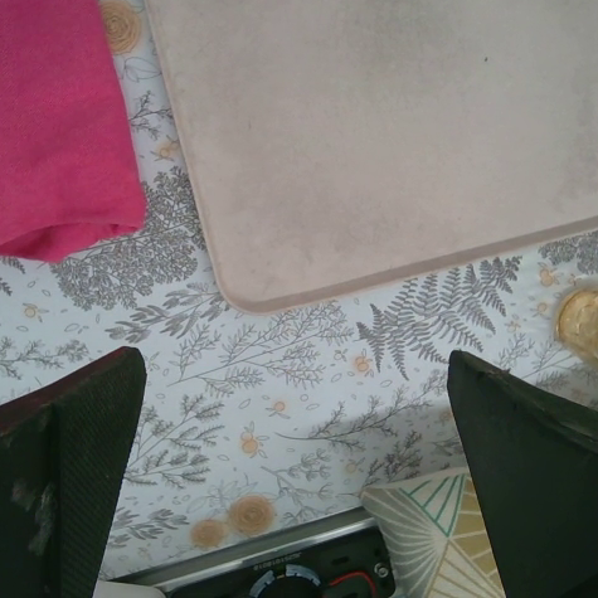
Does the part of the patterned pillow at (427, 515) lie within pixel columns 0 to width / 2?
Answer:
no
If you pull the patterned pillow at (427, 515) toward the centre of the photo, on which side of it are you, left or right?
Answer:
left
